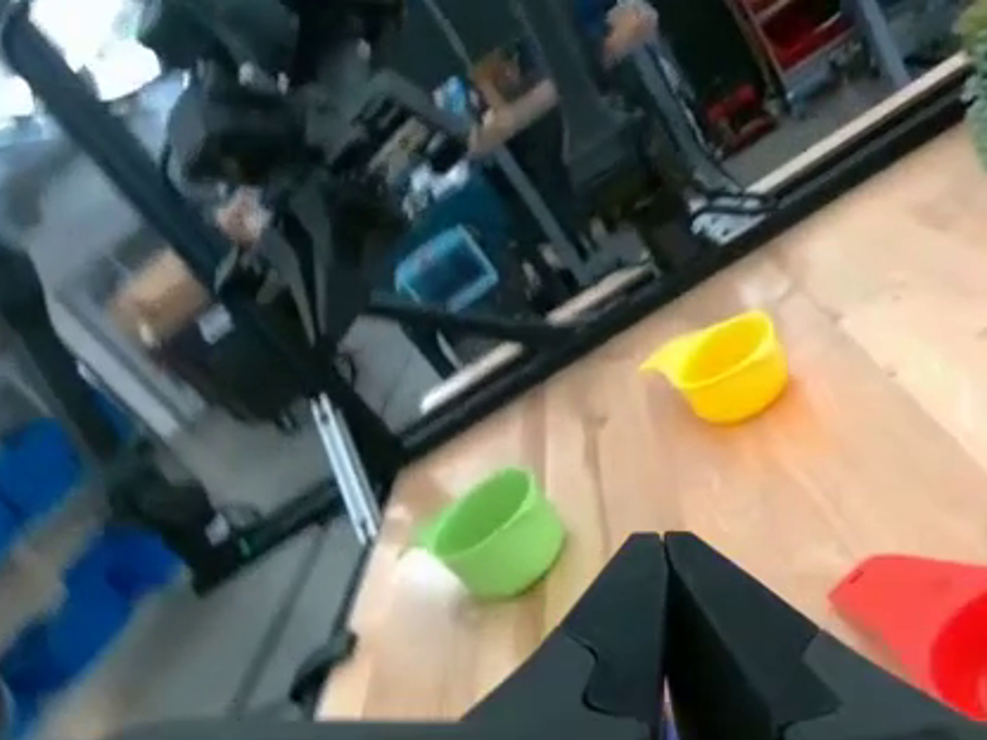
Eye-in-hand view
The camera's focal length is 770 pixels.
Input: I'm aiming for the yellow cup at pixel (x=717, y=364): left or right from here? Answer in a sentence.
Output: I'd say right.
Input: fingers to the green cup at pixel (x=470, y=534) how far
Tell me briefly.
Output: Something like 397 millimeters.
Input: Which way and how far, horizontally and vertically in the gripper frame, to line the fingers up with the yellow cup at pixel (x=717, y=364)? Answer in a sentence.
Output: You'd move 72 millimeters right and 77 millimeters down.
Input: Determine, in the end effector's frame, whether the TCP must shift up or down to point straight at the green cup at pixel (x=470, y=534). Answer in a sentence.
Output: It's down.
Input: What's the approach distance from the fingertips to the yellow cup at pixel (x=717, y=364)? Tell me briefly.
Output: Around 376 millimeters forward.
